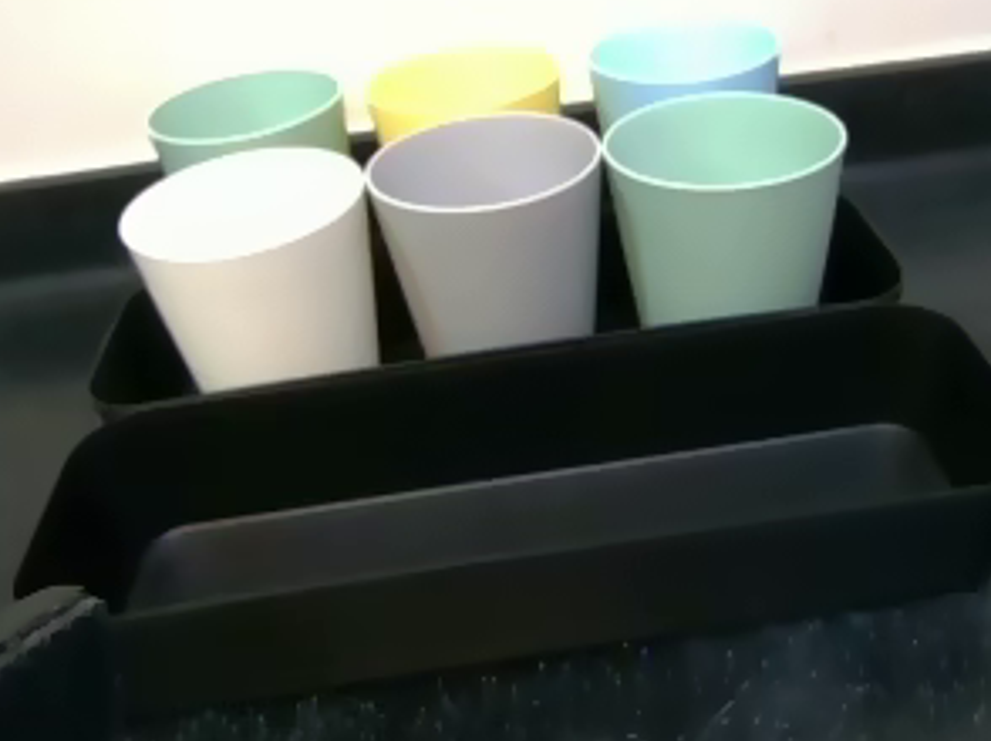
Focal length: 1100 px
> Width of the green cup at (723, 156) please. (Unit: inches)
2.7 inches
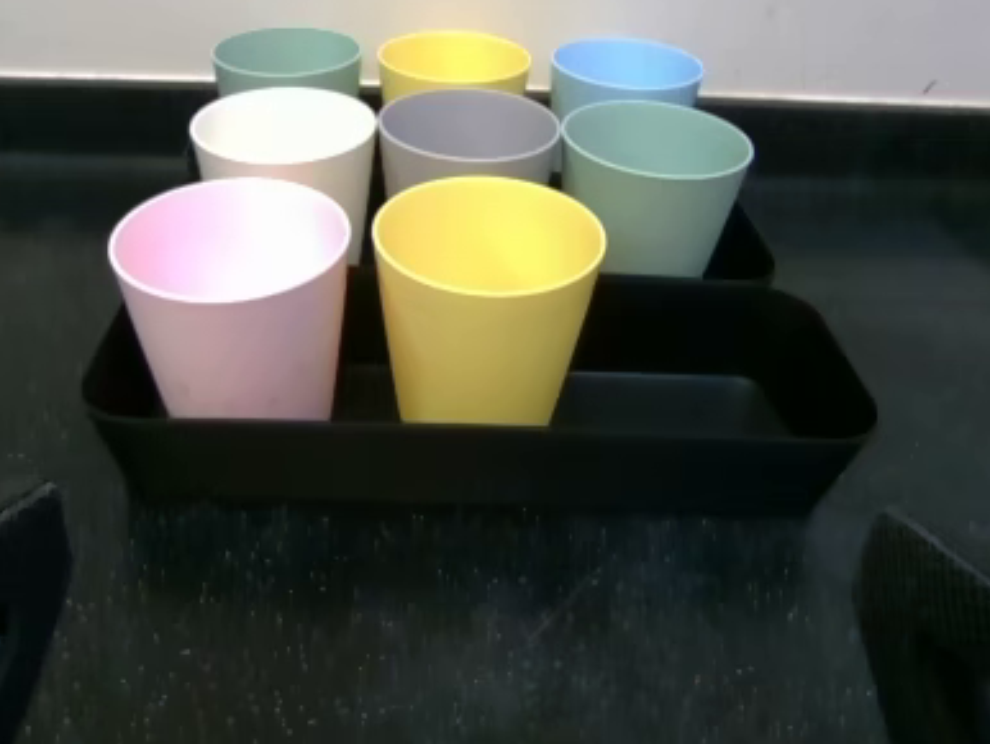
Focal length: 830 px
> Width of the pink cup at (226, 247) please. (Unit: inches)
2.5 inches
